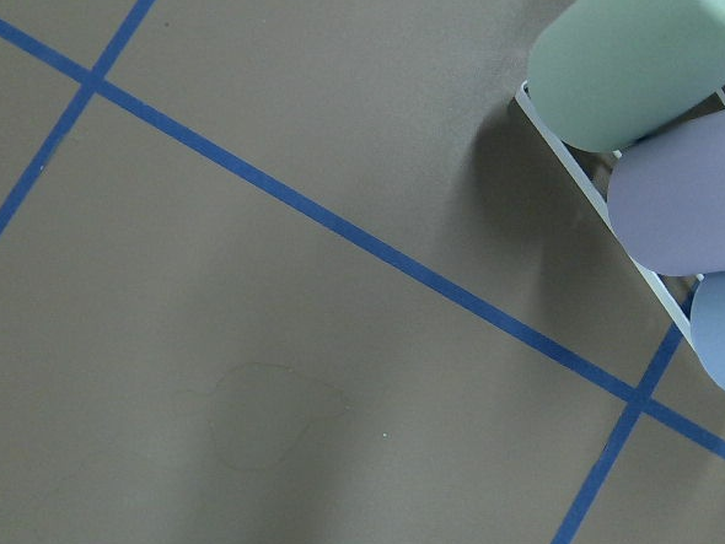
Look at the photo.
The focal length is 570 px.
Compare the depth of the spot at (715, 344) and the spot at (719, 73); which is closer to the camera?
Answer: spot at (719, 73)
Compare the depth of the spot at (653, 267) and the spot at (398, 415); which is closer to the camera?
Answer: spot at (653, 267)
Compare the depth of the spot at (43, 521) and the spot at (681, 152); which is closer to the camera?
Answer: spot at (681, 152)
